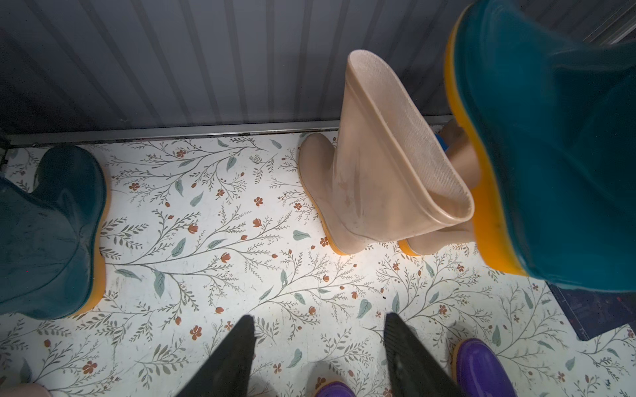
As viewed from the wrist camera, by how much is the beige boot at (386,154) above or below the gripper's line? up: 34 mm
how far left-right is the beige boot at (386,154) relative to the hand right: 57 mm
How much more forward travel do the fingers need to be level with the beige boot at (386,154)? around 120 mm
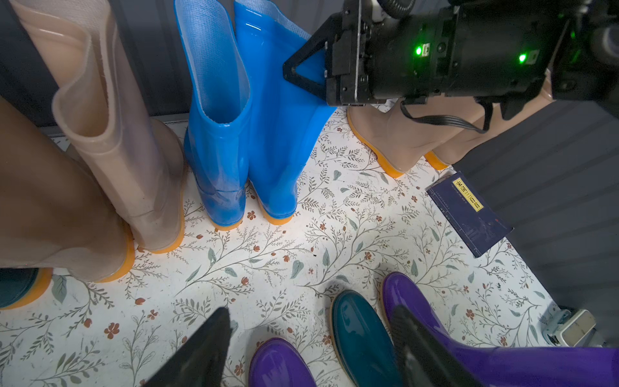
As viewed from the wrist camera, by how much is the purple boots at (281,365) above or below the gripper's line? down: 231 mm
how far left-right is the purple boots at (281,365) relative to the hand left: 36 mm
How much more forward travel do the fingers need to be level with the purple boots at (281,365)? around 96 mm
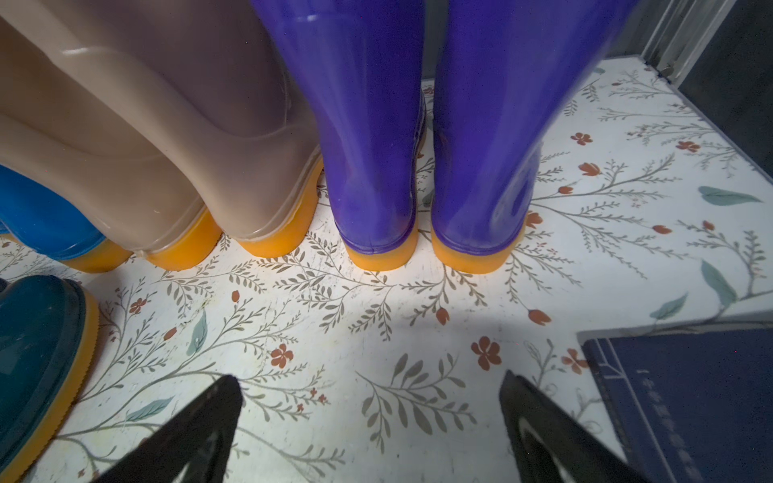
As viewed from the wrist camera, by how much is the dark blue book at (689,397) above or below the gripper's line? down: 29 mm
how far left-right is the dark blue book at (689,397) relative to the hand right: 143 mm
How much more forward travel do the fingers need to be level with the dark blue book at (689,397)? around 19 mm
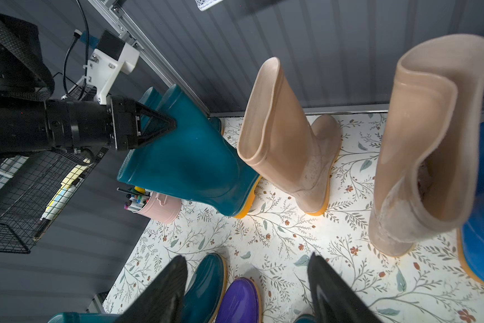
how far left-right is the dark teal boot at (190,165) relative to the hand left: 116 mm
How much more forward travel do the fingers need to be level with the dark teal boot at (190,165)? around 252 mm
